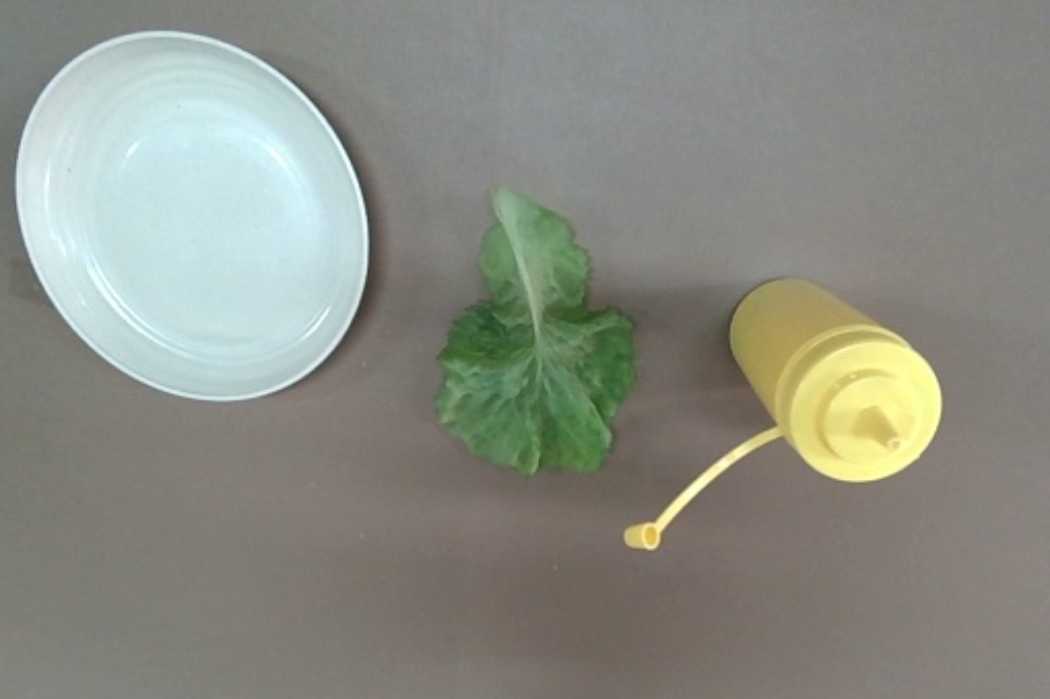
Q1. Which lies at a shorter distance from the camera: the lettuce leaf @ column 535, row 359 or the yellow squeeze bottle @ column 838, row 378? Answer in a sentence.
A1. Out of the lettuce leaf @ column 535, row 359 and the yellow squeeze bottle @ column 838, row 378, closest to the camera is the yellow squeeze bottle.

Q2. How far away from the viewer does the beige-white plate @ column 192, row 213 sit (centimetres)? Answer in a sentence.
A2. The distance between the camera and the beige-white plate @ column 192, row 213 comes out to 45.9 centimeters.

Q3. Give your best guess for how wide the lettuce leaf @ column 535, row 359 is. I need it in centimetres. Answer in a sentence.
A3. The width across the lettuce leaf @ column 535, row 359 works out to 11.1 centimeters.

